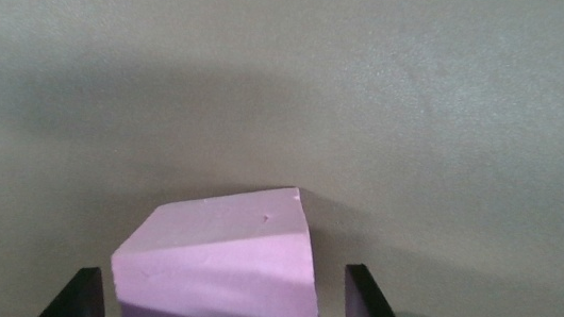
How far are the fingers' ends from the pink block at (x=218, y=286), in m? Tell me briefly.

The separation between the fingertips and the pink block at (x=218, y=286) measures 0.040 m.

